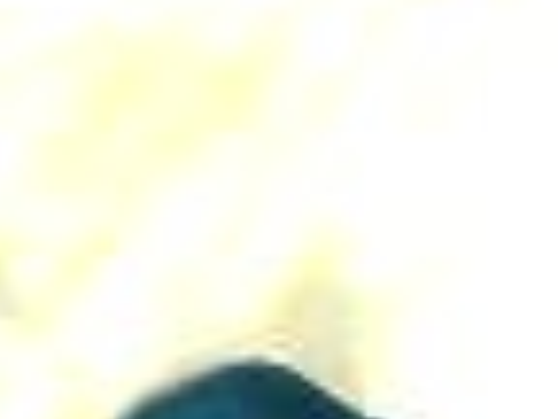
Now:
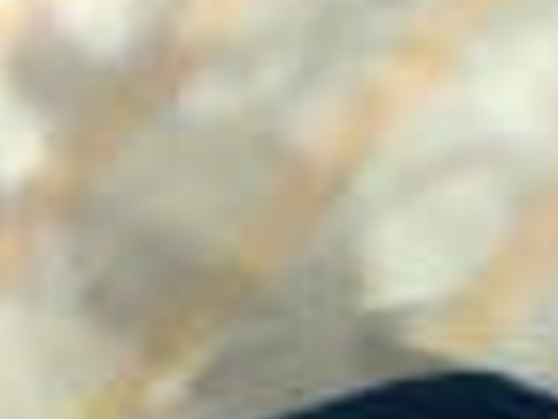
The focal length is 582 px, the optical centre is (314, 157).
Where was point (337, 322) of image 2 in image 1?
[192, 367]
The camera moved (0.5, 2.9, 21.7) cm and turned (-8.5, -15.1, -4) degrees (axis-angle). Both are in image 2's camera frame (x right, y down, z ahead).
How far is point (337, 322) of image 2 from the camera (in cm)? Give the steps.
Same point in image 1: (192, 367)
Lens distortion: too large to triangulate
Depth ≈ 17.6 cm
